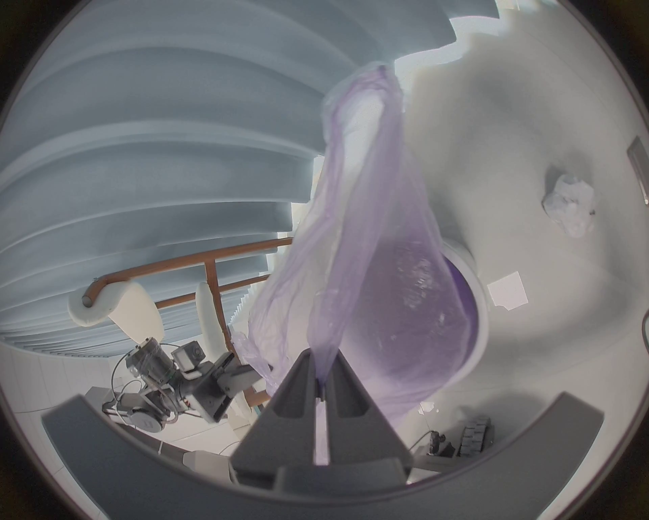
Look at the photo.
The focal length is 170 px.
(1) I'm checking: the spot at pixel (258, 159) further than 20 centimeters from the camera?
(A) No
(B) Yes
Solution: B
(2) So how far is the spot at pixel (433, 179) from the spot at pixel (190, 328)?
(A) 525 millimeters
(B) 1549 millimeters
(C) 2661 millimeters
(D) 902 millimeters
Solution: C
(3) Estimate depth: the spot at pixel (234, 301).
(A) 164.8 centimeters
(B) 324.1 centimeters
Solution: A
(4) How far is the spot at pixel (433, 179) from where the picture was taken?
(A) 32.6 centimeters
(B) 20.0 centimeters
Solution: A
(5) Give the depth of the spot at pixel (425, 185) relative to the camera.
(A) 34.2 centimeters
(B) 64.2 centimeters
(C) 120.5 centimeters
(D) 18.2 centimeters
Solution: A
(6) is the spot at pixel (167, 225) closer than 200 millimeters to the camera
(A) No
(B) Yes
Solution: A
